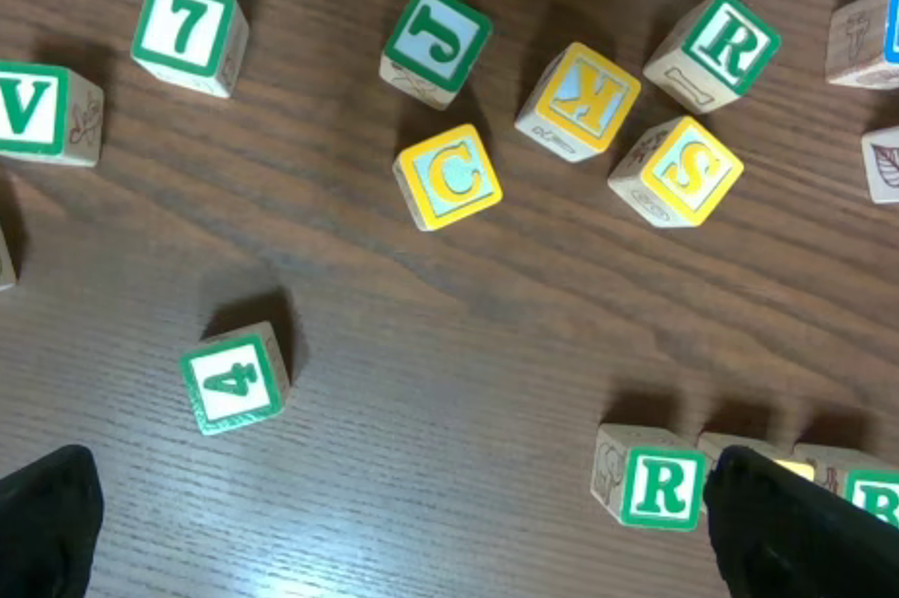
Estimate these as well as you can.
Operator: Give the two-axis move, ignoring depth, that centers the gripper on the yellow block at (443, 169).
Robot: 1.6cm to the right, 0.3cm up
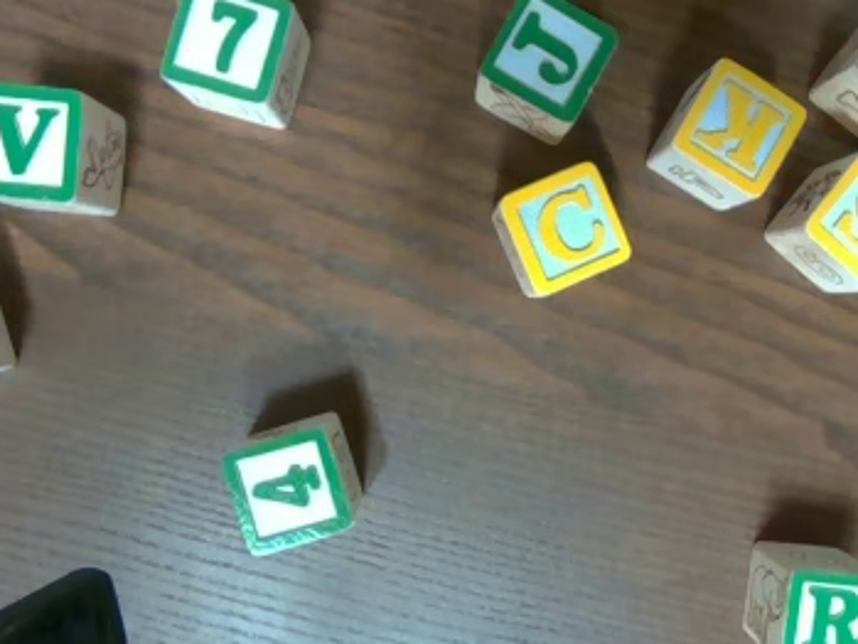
Operator: Give the two-axis move, ignoring depth, that centers the gripper on the yellow block at (556, 215).
Robot: 1.7cm to the right, 0.4cm up
